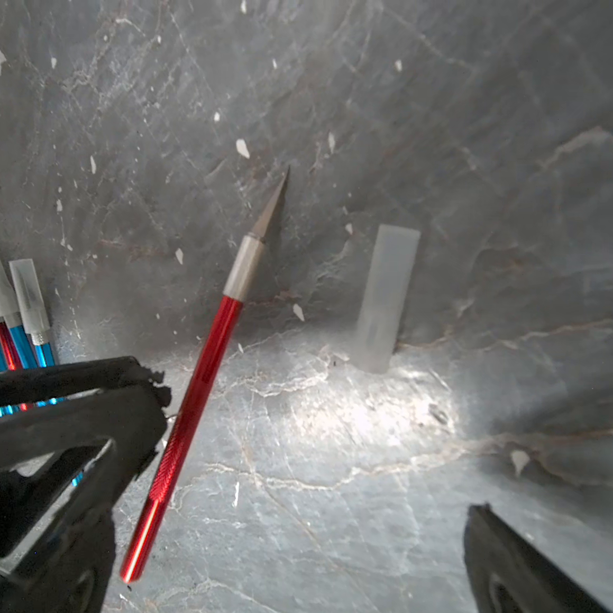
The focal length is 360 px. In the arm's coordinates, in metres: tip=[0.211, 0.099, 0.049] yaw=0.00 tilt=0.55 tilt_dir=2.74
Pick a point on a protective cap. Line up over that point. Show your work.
Protective cap: pixel (21, 267)
Where the gripper would land: (353, 438)
Gap right in the image ~ -0.202 m
Gap up in the image ~ 0.046 m
Image right, in the arm's axes = (cos(yaw), sin(yaw)) = (cos(0.00), sin(0.00)) = (1.000, 0.000)
Image up, in the arm's axes = (-sin(yaw), cos(yaw)) = (0.000, 1.000)
Move = gap right * image right + gap up * image up = -0.202 * (1.000, 0.000) + 0.046 * (0.000, 1.000) = (-0.202, 0.046) m
Target = tip + move = (0.211, 0.099) + (-0.202, 0.046) = (0.009, 0.145) m
Distance to move = sqrt((-0.202)**2 + 0.046**2) = 0.207 m
Lined up already (within 0.02 m)? 0.207 >= 0.02, so no
